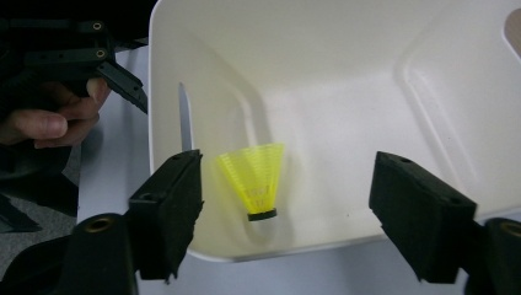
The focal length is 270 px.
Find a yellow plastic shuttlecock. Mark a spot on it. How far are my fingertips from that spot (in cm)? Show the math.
Where the fingertips would meet: pixel (281, 163), depth ≈ 11.2 cm
Yellow plastic shuttlecock: pixel (250, 164), depth ≈ 22.2 cm
Forward = object depth − fingertip depth = 22.2 − 11.2 = 11.0 cm
Right of the fingertips ≈ -1.7 cm
Down from the fingertips ≈ 0.7 cm
Distance = √(forward² + right² + down²) = √(11.0² + (-1.7)² + 0.7²) = 11.2 cm
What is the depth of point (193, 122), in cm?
21.0
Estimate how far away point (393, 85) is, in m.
0.294
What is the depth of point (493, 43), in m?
0.214
